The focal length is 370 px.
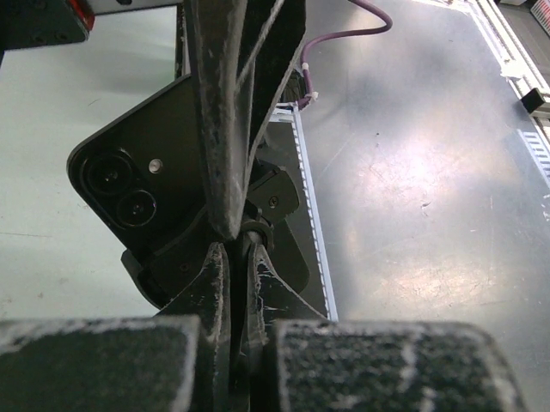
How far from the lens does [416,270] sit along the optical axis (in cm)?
37.1

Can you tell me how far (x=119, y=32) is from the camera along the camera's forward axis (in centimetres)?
41.2

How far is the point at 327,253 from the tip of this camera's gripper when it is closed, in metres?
0.21

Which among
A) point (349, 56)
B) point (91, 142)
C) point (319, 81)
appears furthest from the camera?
point (349, 56)

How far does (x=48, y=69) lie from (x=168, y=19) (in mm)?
163

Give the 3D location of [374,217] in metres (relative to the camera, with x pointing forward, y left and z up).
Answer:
(0.387, -0.101, -0.012)

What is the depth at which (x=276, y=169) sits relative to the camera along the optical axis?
169 mm

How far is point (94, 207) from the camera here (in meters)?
0.14

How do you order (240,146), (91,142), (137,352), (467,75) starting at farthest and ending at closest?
(467,75), (91,142), (240,146), (137,352)

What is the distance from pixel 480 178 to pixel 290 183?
0.38m

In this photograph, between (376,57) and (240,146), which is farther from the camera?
(376,57)

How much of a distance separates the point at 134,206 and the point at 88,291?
0.554ft

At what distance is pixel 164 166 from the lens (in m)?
0.14

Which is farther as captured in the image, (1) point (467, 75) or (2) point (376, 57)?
(1) point (467, 75)

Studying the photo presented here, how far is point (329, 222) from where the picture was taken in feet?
1.20

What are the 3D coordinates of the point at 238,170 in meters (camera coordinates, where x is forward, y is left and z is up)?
(0.091, 0.009, 0.009)

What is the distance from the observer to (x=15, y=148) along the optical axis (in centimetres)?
30.6

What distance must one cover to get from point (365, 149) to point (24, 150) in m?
0.35

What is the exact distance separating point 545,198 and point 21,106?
0.60 meters

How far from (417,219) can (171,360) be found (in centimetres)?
40.5

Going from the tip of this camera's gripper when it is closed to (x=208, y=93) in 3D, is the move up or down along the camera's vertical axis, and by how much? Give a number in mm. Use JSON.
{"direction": "up", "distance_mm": 42}

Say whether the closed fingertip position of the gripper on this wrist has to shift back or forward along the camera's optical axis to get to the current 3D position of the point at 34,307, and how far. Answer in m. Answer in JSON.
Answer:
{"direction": "forward", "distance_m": 0.105}

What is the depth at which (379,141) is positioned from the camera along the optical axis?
1.465ft

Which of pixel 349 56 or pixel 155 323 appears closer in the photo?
pixel 155 323

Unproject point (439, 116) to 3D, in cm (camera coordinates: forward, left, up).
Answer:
(50.8, -21.8, 12.0)

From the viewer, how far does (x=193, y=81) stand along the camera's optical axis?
7.9cm

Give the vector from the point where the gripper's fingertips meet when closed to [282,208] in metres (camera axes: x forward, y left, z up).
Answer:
(0.026, -0.016, 0.017)
